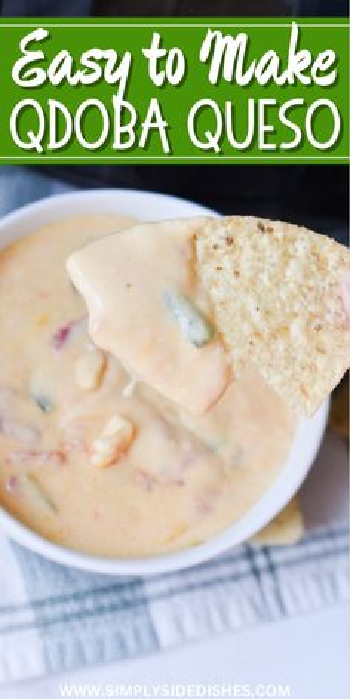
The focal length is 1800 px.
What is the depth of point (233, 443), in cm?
59.1
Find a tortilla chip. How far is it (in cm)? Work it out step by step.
Location: (284, 527)
Edge pixels: (263, 544), (300, 513)
Apparent size = √((300 − 263)² + (544 − 513)²) = 48 px
Actual size ≈ 1.7 cm
Depth = focal length × actual size ÷ apparent size = 1800 × 1.7 ÷ 48 = 63.8 cm
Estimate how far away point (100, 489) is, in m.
0.584
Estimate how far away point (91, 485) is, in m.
0.584
